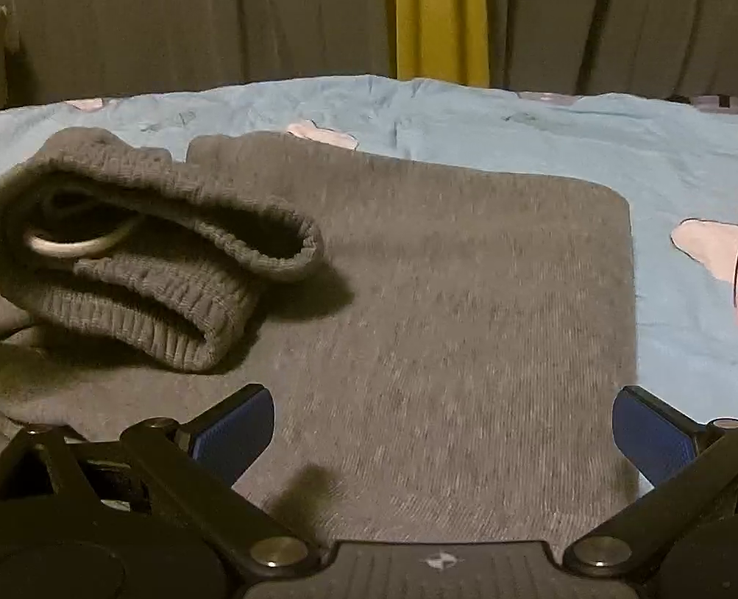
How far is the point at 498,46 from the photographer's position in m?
1.111

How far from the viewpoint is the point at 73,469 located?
75 millimetres

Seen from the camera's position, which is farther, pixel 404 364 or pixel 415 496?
pixel 404 364

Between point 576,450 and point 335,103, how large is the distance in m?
0.472

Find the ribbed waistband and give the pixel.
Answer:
(155, 263)

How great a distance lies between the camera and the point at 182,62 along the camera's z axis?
50.89 inches

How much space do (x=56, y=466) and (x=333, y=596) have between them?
0.170ft

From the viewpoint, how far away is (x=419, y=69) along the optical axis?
115.0 centimetres

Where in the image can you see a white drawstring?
(82, 245)

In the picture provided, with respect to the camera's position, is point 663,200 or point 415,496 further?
point 663,200

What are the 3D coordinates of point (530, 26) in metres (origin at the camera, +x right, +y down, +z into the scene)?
(0.357, -0.624, 1.089)

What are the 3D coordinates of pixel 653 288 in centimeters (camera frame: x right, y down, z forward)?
(16.8, -0.5, 29.2)

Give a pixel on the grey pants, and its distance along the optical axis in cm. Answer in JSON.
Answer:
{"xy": [405, 322], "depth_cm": 24.0}

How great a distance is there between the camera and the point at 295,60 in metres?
1.232

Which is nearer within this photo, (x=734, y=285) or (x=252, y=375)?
(x=252, y=375)

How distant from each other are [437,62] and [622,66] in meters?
0.449

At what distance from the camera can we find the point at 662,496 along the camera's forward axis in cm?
6.5

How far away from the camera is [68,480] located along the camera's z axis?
0.072 m

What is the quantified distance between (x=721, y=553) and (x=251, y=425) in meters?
0.098

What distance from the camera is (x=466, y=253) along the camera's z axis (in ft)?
0.868
